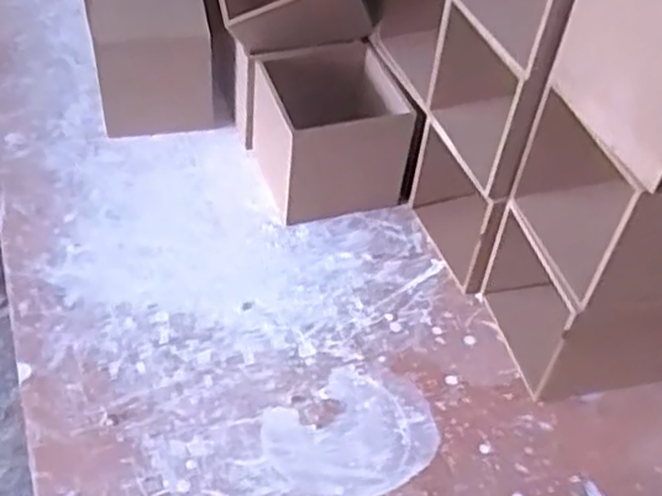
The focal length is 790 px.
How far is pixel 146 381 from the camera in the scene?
59.2cm

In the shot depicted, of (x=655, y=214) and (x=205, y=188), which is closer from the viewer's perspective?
(x=655, y=214)

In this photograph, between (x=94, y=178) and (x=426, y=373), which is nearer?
(x=426, y=373)

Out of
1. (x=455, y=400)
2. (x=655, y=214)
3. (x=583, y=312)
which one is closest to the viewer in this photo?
(x=655, y=214)

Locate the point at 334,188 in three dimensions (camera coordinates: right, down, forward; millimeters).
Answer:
(1, -54, 712)

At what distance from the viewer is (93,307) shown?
0.63 metres

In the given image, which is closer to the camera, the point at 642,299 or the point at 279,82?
the point at 642,299

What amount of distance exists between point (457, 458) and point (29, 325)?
0.35m

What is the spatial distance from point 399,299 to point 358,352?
6.9cm

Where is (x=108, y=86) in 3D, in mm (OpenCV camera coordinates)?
(-214, -154, 740)

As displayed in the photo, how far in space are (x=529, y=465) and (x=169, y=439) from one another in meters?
0.26

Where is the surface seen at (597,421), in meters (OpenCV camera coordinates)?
(0.195, 0.129, 0.609)

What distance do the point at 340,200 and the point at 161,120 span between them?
20.4 cm

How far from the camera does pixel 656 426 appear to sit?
24.02 inches

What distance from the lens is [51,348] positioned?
1.984ft

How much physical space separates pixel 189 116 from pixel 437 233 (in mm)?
271

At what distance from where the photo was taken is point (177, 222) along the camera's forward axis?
70.2cm

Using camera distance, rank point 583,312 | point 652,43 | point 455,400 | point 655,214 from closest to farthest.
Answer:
point 652,43 < point 655,214 < point 583,312 < point 455,400

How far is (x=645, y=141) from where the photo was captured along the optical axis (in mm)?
445

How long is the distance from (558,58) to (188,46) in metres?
0.36

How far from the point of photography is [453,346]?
644 millimetres

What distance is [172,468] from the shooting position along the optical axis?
1.794ft

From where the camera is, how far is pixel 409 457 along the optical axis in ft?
1.88
